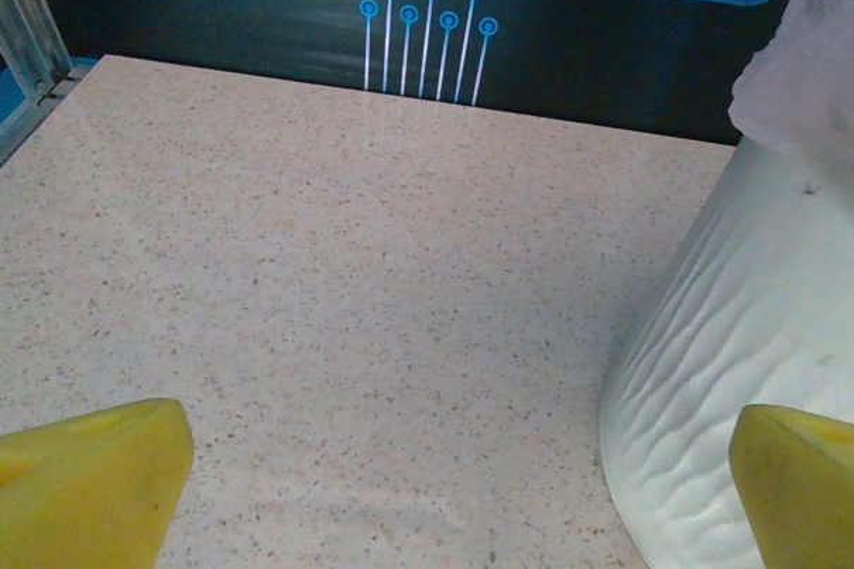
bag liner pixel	[847, 48]
